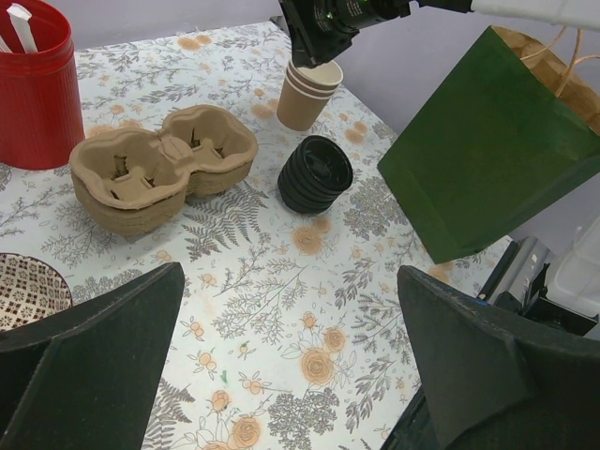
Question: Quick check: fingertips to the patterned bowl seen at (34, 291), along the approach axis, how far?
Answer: Still 8.8 cm.

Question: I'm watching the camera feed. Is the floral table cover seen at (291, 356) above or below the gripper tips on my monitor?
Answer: In the image, the floral table cover seen at (291, 356) is below the gripper tips.

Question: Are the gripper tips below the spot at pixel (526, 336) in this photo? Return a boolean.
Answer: False.

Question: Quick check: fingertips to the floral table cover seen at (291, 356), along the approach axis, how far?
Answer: Still 7.4 cm.

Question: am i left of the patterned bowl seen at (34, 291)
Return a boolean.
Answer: False

